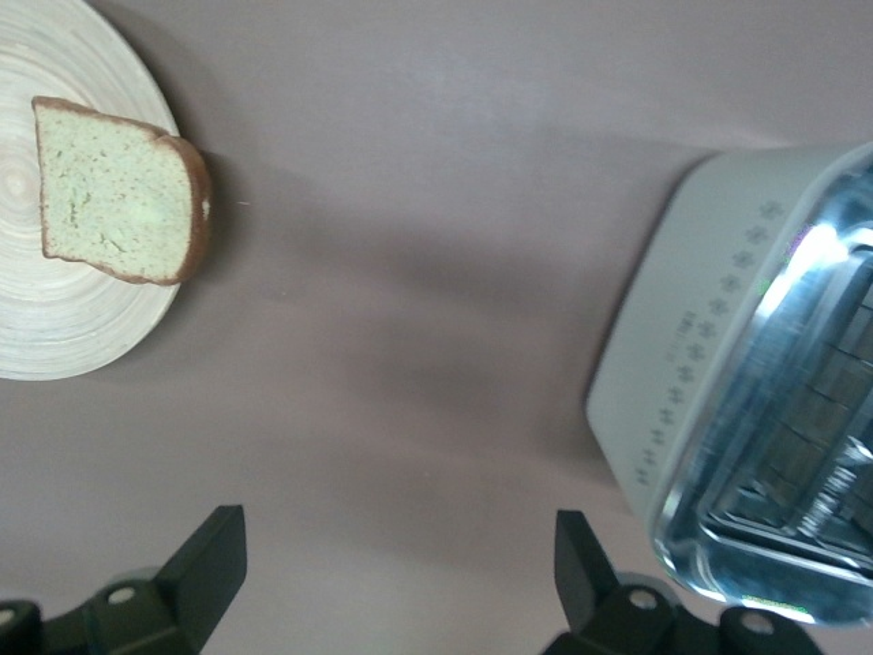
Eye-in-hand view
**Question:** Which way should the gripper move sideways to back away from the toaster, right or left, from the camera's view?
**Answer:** left

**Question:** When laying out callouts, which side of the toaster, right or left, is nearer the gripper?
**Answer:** left

